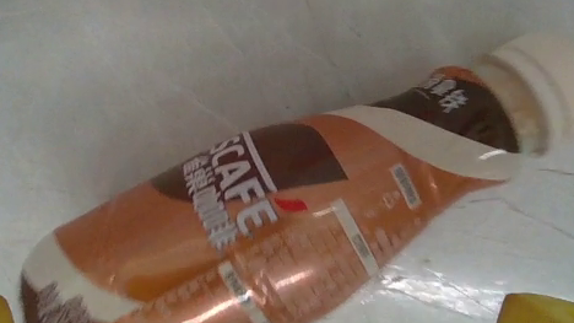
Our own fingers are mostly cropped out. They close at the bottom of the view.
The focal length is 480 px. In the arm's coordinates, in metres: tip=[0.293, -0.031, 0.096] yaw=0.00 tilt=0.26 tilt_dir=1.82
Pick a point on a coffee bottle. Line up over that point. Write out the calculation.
Coffee bottle: pixel (270, 236)
Where the gripper would land: (259, 267)
Offset right in the picture ≈ 0.003 m
Offset up in the picture ≈ 0.007 m
Picture right, in the arm's axes = (cos(yaw), sin(yaw)) = (cos(0.00), sin(0.00)) = (1.000, 0.000)
Picture up, in the arm's axes = (-sin(yaw), cos(yaw)) = (0.000, 1.000)
Move = offset right * picture right + offset up * picture up = 0.003 * (1.000, 0.000) + 0.007 * (0.000, 1.000) = (0.003, 0.007) m
New position = tip + move = (0.293, -0.031) + (0.003, 0.007) = (0.296, -0.024) m
Distance to move = sqrt(0.003^2 + 0.007^2) = 0.008 m
Lined up already (within 0.02 m)? 0.008 < 0.02, so yes
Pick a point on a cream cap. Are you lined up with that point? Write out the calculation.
Cream cap: pixel (541, 82)
Where the gripper would land: (259, 267)
Offset right in the picture ≈ 0.075 m
Offset up in the picture ≈ 0.042 m
Picture right, in the arm's axes = (cos(yaw), sin(yaw)) = (cos(0.00), sin(0.00)) = (1.000, 0.000)
Picture up, in the arm's axes = (-sin(yaw), cos(yaw)) = (0.000, 1.000)
Move = offset right * picture right + offset up * picture up = 0.075 * (1.000, 0.000) + 0.042 * (0.000, 1.000) = (0.075, 0.042) m
New position = tip + move = (0.293, -0.031) + (0.075, 0.042) = (0.368, 0.011) m
Distance to move = sqrt(0.075^2 + 0.042^2) = 0.086 m
Lined up (within 0.02 m)? 0.086 >= 0.02, so no
